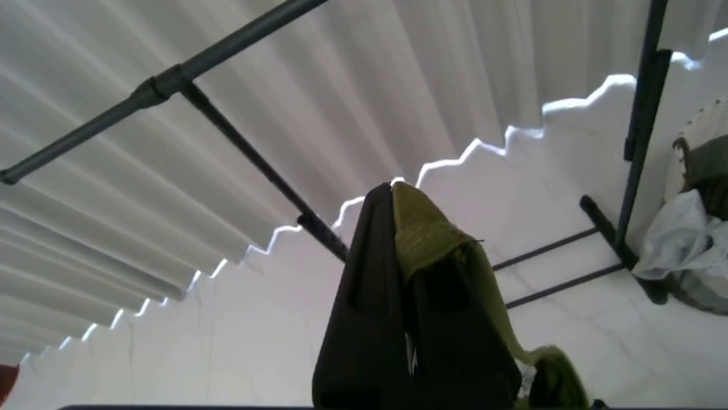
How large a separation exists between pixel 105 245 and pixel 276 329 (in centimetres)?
84.7

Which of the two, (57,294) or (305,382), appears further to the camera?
(57,294)

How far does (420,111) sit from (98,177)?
1237mm

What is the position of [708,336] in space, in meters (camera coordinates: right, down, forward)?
(0.931, 0.348, 0.987)

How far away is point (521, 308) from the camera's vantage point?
1.212 m

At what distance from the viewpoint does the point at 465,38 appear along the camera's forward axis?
1.209 metres

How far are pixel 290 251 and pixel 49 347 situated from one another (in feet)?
5.412

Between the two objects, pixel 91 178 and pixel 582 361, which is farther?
pixel 91 178

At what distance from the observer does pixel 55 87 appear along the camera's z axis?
109.7 cm

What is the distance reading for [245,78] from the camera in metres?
1.192

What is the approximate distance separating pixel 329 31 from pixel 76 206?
1.193 metres

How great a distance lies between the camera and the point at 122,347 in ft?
6.302

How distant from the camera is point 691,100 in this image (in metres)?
1.344

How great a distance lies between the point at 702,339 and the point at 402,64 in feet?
3.893

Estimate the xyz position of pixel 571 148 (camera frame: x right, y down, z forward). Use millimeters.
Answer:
(824, -233, 1443)

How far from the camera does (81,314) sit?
193.5cm

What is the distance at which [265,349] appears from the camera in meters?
1.546

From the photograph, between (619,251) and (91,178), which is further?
(91,178)

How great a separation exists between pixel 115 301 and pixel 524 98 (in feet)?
7.191

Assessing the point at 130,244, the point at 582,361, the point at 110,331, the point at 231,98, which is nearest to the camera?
the point at 582,361

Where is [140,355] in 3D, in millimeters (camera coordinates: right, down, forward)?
(-1124, 748, 1827)

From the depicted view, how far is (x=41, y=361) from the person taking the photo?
7.030ft

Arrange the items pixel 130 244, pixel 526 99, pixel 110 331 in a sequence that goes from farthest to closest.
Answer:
1. pixel 110 331
2. pixel 130 244
3. pixel 526 99
